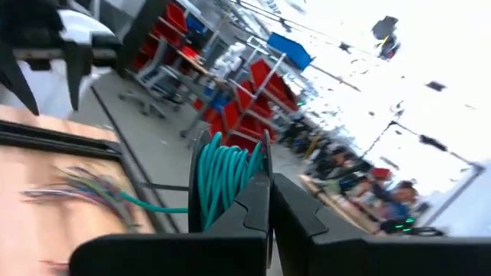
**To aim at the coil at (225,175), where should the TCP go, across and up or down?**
2.0 centimeters to the left / 0.4 centimeters up

